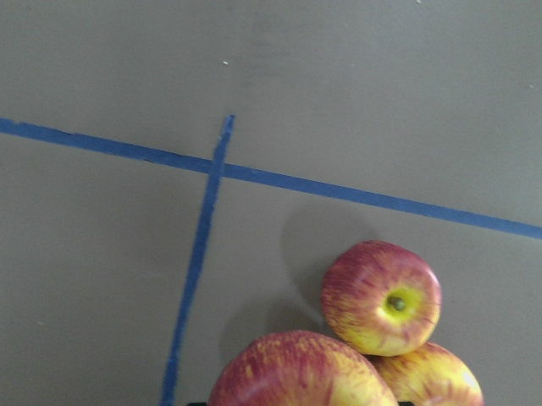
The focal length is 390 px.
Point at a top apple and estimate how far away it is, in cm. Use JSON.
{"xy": [381, 291], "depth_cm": 23.5}
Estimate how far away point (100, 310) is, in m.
0.27
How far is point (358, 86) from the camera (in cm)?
29.3
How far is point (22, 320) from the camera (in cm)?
25.8
